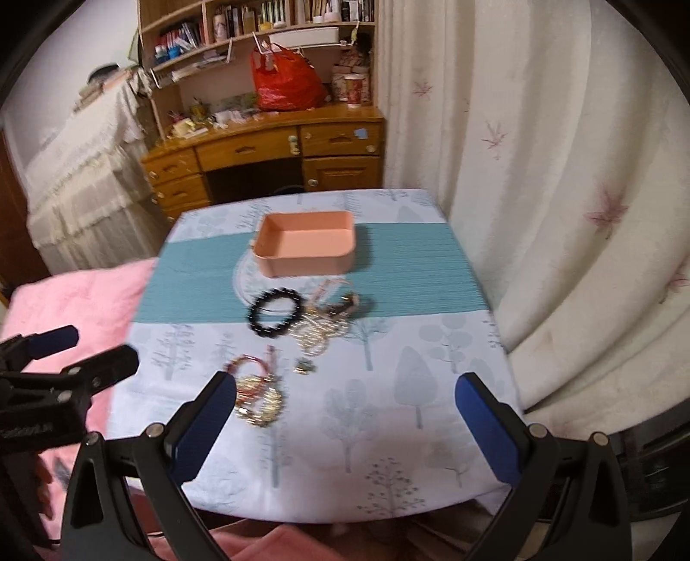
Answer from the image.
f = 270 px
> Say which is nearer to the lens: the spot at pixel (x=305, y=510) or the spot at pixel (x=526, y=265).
spot at pixel (x=305, y=510)
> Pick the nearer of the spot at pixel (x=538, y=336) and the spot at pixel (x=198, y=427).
spot at pixel (x=198, y=427)
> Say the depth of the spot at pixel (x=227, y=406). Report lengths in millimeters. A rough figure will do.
98
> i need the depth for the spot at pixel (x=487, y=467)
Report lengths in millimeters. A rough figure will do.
254
